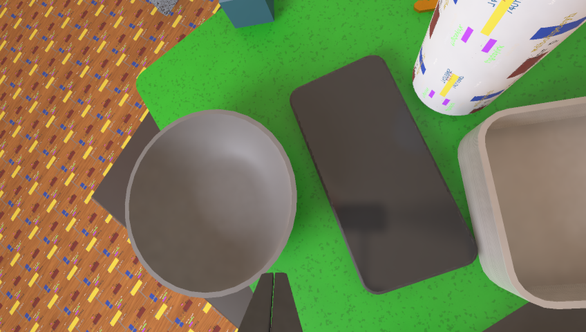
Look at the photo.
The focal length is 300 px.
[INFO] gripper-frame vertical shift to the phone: 1.1 in up
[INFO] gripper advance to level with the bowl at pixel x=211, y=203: 2.9 in
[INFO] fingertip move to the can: 3.4 in to the right; 4.0 in up; 0.4 in forward
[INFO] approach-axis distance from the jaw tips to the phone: 2.2 in
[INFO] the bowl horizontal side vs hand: left
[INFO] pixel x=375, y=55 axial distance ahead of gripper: 3.9 in
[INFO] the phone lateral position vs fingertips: 2.6 in to the right
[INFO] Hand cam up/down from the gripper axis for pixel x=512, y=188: up
